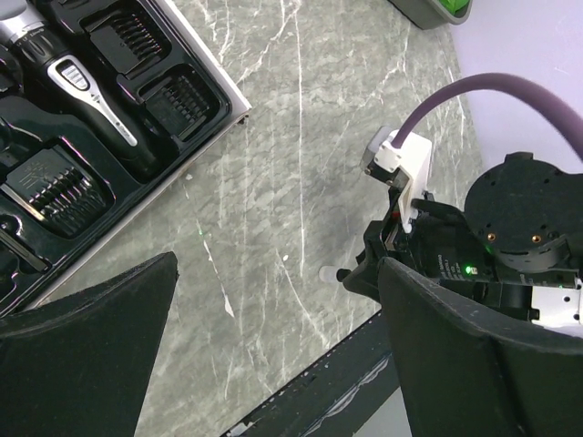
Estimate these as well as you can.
1. How far into the scene is pixel 279,100, counting from the camera?
1) 163.3 centimetres
2) 21.7 centimetres
3) 42.6 centimetres
4) 83.4 centimetres
3) 42.6 centimetres
2. how about pixel 148,173, is it farther than 13 centimetres from the camera
1) No
2) Yes
2) Yes
3. Tell me how far it is between pixel 46,272 and pixel 505,398.
1) 14.0 centimetres
2) 26.7 centimetres
3) 50.9 centimetres
4) 97.0 centimetres
2) 26.7 centimetres
4. Checking: how far is pixel 505,398 from my camera right now?
1) 3.5 centimetres
2) 6.2 centimetres
2) 6.2 centimetres
5. Assess if pixel 484,362 is at a larger distance from the camera than pixel 57,252.
1) Yes
2) No
2) No
6. Camera distance of pixel 46,272?
1) 92.0 centimetres
2) 46.7 centimetres
3) 23.7 centimetres
3) 23.7 centimetres
7. Report the depth value at pixel 179,125.
1) 186.1 centimetres
2) 55.6 centimetres
3) 30.4 centimetres
4) 101.8 centimetres
3) 30.4 centimetres
8. How far do you reckon pixel 57,252 is from pixel 148,173?
1) 26.1 centimetres
2) 8.7 centimetres
3) 45.3 centimetres
4) 15.1 centimetres
2) 8.7 centimetres
